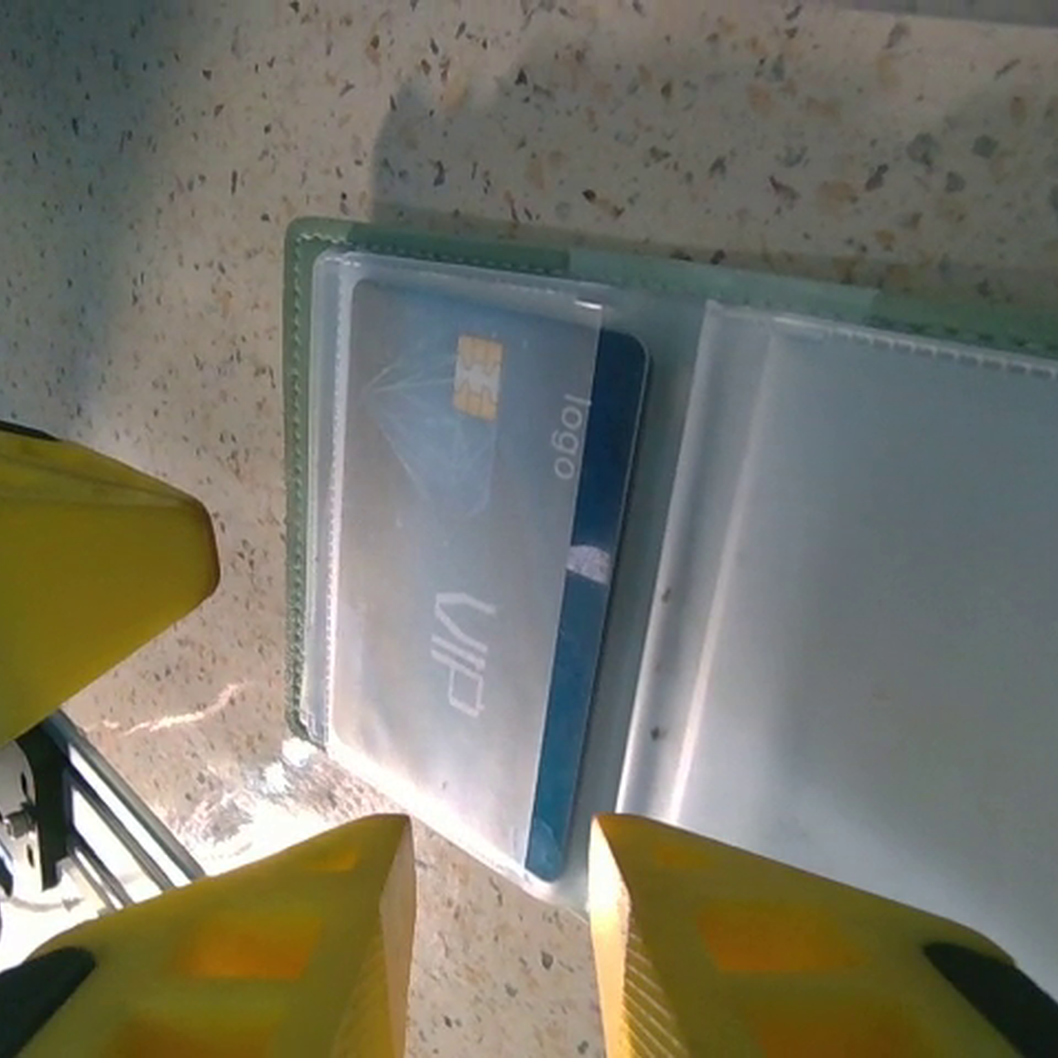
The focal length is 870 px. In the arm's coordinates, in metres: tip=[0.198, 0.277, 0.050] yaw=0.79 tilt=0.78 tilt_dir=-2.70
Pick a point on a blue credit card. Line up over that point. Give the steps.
Blue credit card: pixel (488, 417)
Where the gripper would land: (665, 754)
Gap right in the image ≈ -0.029 m
Gap up in the image ≈ 0.044 m
Image right, in the arm's axes = (cos(yaw), sin(yaw)) = (cos(0.79), sin(0.79)) = (0.704, 0.710)
Image up, in the arm's axes = (-sin(yaw), cos(yaw)) = (-0.710, 0.704)
Move = gap right × image right + gap up × image up = -0.029 × (0.704, 0.710) + 0.044 × (-0.710, 0.704) = (-0.052, 0.010) m
Target = tip + move = (0.198, 0.277) + (-0.052, 0.010) = (0.146, 0.287) m
Distance to move = √((-0.052)² + 0.010²) = 0.053 m
Already lined up (within 0.02 m)? 0.053 ≥ 0.02, so no
